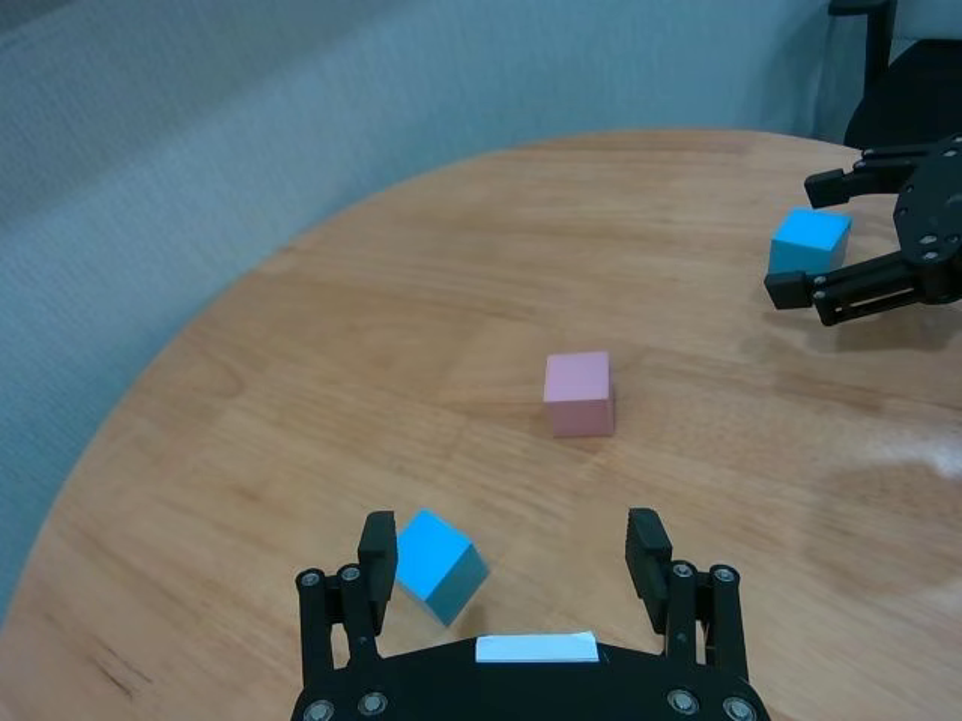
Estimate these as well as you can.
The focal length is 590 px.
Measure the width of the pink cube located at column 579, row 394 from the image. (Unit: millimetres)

Something like 31 mm.

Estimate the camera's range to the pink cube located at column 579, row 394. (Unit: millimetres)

277 mm or so.

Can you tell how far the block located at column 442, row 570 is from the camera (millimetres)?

Depth: 235 mm.

